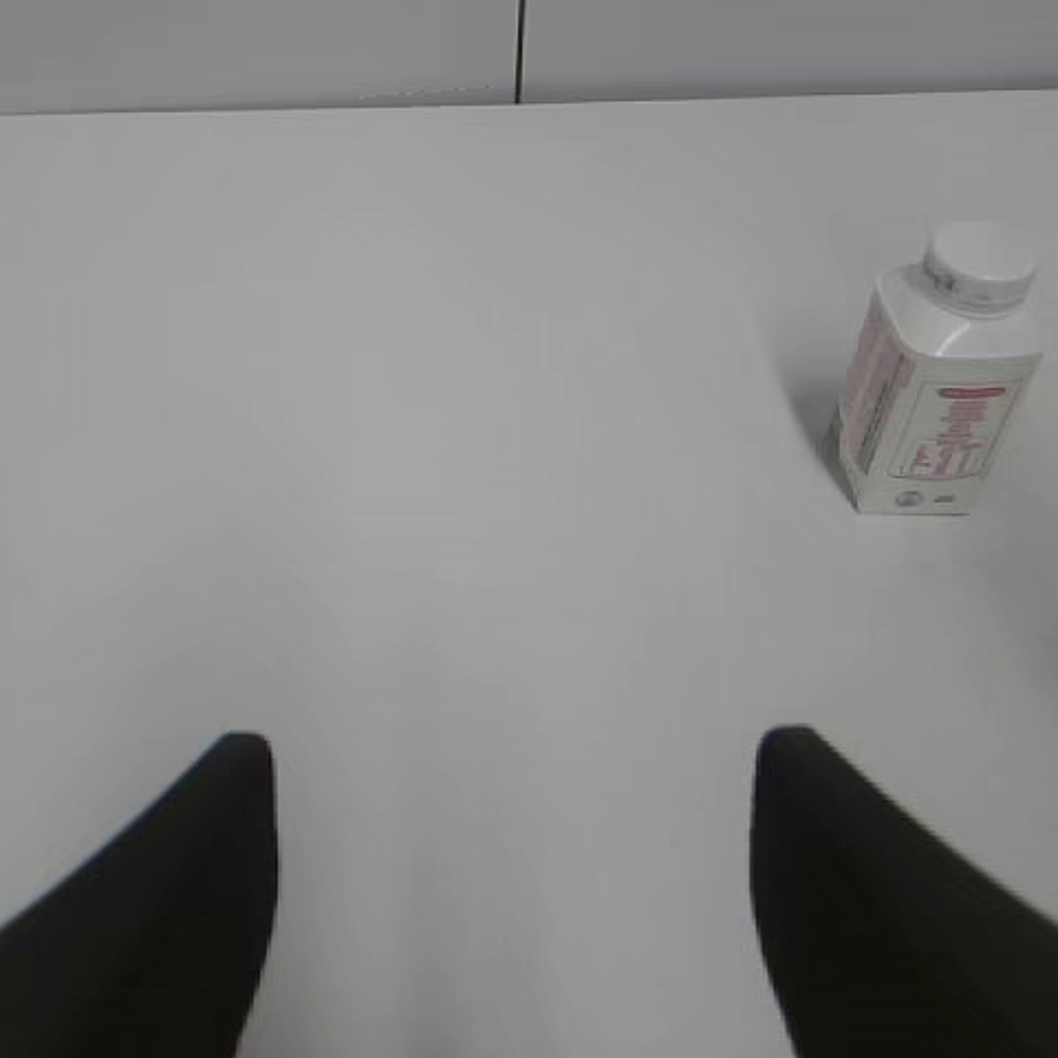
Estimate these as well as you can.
### Tell me how wide the bottle is.
A) 239 millimeters
B) 458 millimeters
C) 65 millimeters
D) 125 millimeters
C

### length the bottle please
A) 117 millimeters
B) 63 millimeters
C) 18 millimeters
D) 34 millimeters
A

